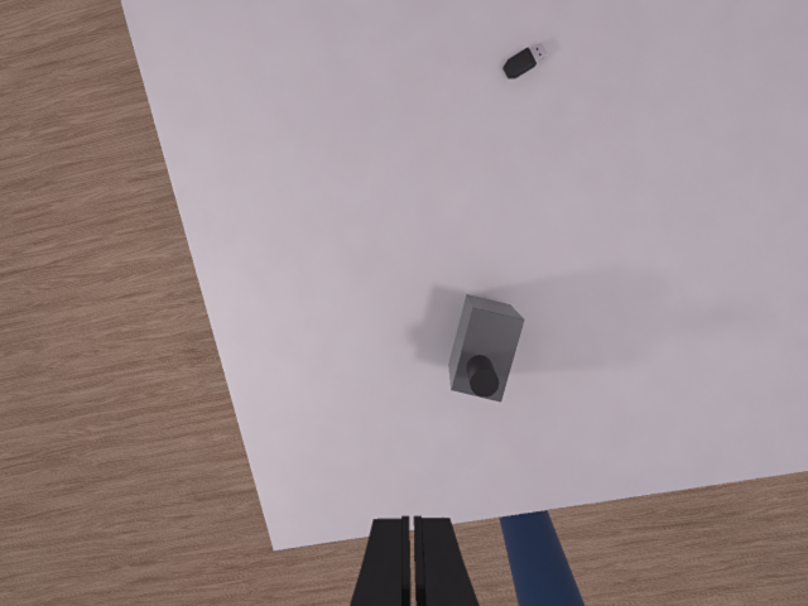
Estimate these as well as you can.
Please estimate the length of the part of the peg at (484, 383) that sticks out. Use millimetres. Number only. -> 40
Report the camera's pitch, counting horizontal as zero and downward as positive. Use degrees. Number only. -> 80
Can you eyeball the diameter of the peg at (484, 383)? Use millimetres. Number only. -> 22
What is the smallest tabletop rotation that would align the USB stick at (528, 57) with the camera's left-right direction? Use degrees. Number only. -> 30
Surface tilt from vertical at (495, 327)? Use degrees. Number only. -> 90
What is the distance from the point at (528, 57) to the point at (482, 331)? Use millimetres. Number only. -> 243
